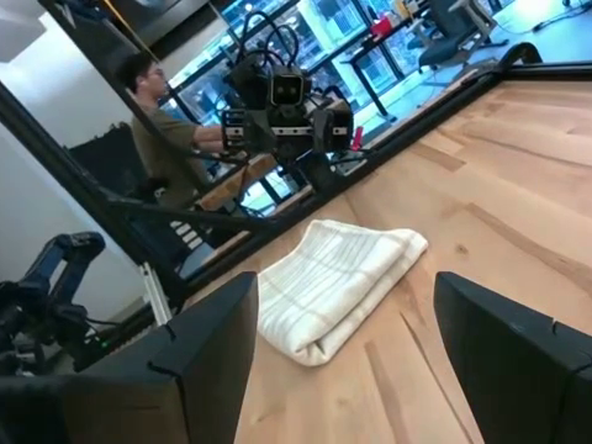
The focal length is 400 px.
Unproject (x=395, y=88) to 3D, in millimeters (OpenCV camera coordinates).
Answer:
(1016, -1369, 4040)

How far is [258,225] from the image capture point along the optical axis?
77.6cm

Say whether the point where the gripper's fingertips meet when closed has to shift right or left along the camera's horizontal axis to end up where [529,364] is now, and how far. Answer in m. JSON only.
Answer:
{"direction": "right", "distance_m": 0.023}

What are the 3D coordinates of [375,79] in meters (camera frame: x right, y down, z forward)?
(0.813, -1.453, 4.042)

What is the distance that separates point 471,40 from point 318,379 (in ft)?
13.26

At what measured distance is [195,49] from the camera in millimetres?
4432

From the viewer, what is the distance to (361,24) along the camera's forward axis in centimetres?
386.0

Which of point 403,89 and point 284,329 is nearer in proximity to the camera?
point 284,329

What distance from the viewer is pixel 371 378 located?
329 millimetres

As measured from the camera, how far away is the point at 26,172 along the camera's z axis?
353.4cm

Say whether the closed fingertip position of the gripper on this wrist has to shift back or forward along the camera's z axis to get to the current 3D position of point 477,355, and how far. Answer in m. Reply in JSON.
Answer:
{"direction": "back", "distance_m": 0.026}

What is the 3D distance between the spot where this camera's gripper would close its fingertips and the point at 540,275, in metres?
0.26

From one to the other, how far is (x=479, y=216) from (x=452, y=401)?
0.21m

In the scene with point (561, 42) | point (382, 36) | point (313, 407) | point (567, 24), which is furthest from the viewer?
point (382, 36)

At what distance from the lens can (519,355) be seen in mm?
69

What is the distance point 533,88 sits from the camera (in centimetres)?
59.1

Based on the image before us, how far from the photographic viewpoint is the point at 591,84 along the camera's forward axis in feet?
1.59

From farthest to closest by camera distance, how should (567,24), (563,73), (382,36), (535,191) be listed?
(382,36)
(567,24)
(563,73)
(535,191)

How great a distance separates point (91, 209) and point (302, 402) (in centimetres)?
55.4

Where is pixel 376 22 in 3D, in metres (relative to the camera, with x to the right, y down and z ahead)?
(0.781, -1.925, 3.814)

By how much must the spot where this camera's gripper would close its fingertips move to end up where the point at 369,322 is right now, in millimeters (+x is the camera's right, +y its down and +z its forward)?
(55, 80, 281)

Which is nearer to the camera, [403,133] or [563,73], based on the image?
[563,73]

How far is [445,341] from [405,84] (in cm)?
428.5

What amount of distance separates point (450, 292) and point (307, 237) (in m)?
0.50

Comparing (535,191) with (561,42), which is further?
(561,42)

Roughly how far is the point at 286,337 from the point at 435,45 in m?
4.00

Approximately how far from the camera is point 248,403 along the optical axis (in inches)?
16.05
